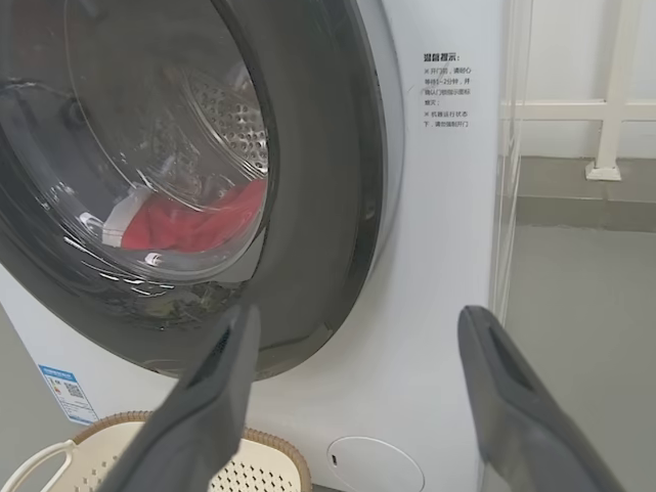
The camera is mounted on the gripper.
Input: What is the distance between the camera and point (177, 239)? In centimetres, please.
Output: 47.8 cm
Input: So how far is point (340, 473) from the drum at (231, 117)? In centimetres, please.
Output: 37.4 cm
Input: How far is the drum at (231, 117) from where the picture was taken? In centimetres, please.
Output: 41.5 cm
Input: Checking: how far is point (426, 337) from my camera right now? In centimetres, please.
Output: 39.4 cm
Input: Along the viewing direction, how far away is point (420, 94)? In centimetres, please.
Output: 30.6 cm
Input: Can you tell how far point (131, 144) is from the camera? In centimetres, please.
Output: 46.5 cm
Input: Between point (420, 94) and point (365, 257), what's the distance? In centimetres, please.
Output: 10.6 cm
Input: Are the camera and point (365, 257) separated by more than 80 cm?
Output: No
